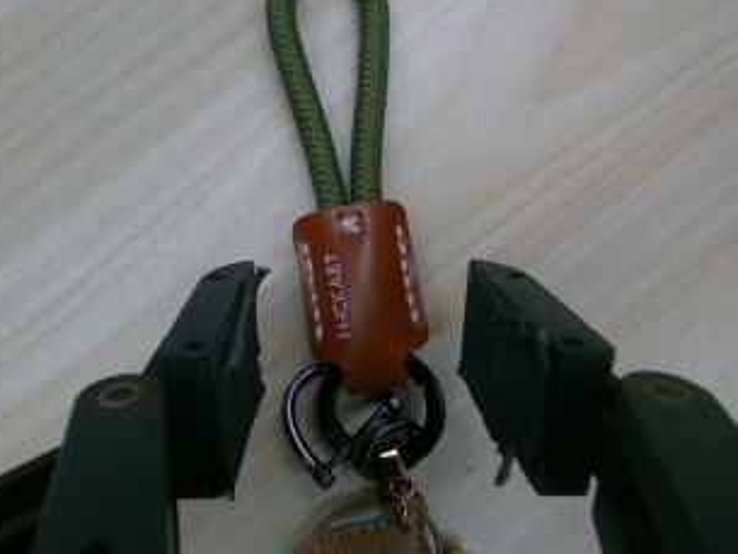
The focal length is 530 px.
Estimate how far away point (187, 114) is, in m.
0.124
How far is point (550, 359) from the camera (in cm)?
6.8
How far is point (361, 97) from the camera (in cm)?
11.9
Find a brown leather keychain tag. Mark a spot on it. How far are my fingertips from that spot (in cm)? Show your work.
Where the fingertips would meet: at (369, 294), depth ≈ 11.2 cm
Brown leather keychain tag: at (352, 238), depth ≈ 10.9 cm
Forward = object depth - fingertip depth = 10.9 - 11.2 = -0.3 cm
Right of the fingertips ≈ -0.4 cm
Down from the fingertips ≈ -1.2 cm
Distance = √(forward² + right² + down²) = √((-0.3)² + (-0.4)² + (-1.2)²) = 1.3 cm
